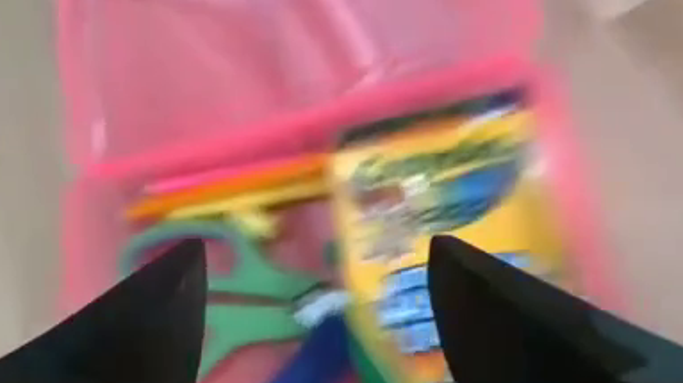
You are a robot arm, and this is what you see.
Prompt: Please report the distance between the lens and the open translucent pink plastic case at <295, 54>. Answer in centimetres. No need to be exact. Number only.
Response: 27

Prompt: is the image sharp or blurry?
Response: Quite blurry

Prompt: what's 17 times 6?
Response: 102

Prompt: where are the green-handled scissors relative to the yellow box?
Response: The green-handled scissors are to the left of the yellow box.

Prompt: How far apart are the spot at <34, 52> and the open translucent pink plastic case at <295, 54> in real space, point to point? Answer in centimetres. No need to be exact. Number only.
Response: 18

Prompt: How far does the camera sit from the spot at <246, 225>? Answer in centimetres. No need to be exact. Number only.
Response: 25

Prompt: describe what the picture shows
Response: A blurry view of an open pink plastic case holding scissors, pencil-like sticks and a yellow box, with two dark gripper fingers at the bottom.

